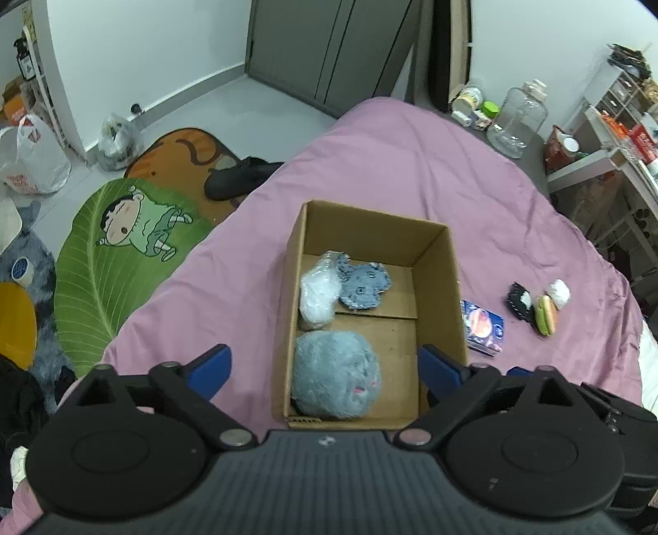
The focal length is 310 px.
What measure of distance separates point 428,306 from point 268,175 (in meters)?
0.766

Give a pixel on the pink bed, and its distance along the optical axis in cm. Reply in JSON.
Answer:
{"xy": [411, 165], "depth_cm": 47.2}

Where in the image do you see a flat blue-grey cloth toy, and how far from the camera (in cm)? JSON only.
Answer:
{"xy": [362, 284], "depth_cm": 33.3}

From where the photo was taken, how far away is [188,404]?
0.070 m

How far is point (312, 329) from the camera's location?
12.30 inches

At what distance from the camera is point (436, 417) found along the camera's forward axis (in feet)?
0.220

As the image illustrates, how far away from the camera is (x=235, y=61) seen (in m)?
1.215

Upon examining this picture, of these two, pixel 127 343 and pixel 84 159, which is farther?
pixel 84 159

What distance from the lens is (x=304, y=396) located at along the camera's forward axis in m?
0.231

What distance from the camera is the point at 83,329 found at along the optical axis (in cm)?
64.1

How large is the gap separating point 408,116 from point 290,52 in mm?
974

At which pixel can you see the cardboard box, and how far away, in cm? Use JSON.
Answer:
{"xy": [436, 264], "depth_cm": 32.0}

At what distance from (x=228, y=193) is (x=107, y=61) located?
0.707m

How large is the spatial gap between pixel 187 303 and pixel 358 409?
8.01 inches

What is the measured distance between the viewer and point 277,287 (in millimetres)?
333

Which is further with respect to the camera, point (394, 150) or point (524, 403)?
point (394, 150)

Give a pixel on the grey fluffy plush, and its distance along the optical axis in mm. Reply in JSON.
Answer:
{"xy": [334, 374], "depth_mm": 225}

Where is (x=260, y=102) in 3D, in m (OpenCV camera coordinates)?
(-0.307, -0.797, 1.236)

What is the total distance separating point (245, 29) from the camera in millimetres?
1091

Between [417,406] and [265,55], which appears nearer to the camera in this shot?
[417,406]

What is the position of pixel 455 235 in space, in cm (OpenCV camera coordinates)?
(19.2, -5.9, 43.0)
